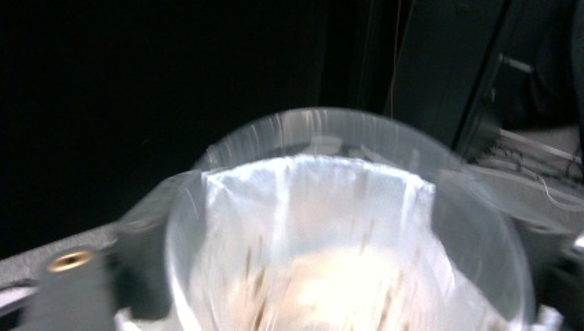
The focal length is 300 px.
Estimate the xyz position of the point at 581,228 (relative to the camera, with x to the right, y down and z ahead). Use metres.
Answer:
(1.402, 0.305, 1.438)

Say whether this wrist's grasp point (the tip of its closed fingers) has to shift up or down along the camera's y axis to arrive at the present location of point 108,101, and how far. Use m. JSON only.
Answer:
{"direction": "up", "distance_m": 0.183}

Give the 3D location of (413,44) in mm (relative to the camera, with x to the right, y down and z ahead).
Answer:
(548, -538, 1333)

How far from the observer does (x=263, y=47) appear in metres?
1.070

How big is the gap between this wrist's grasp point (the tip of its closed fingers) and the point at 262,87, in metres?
1.089

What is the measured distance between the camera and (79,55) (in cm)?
73.8

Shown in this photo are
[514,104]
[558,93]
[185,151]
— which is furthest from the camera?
[514,104]

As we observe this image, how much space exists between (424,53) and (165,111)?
111.8cm

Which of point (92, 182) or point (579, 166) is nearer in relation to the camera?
point (92, 182)

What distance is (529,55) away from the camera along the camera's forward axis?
4.952 feet

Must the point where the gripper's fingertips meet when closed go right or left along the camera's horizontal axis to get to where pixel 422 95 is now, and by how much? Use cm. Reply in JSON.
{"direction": "right", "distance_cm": 62.6}

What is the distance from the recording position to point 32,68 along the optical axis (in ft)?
2.285

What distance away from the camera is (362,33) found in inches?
51.94

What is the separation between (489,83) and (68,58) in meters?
1.551

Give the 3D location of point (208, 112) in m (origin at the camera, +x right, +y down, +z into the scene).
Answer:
(-0.289, -0.184, 1.045)

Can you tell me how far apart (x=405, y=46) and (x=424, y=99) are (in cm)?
27.9

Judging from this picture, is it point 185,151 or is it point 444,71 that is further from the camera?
point 444,71

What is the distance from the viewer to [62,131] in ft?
2.595

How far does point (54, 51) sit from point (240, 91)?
1.776 feet

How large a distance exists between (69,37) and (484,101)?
5.154 ft

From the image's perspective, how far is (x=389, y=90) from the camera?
1.493m

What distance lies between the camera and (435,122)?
4.915 ft

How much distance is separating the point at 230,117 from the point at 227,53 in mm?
233

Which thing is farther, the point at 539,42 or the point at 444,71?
the point at 539,42

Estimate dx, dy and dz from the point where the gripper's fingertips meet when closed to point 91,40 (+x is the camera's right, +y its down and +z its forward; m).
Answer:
(-0.507, -0.317, 0.628)

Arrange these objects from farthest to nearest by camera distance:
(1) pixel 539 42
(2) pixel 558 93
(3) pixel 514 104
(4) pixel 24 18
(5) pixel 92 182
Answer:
(3) pixel 514 104, (2) pixel 558 93, (1) pixel 539 42, (5) pixel 92 182, (4) pixel 24 18

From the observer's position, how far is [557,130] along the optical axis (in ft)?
5.926
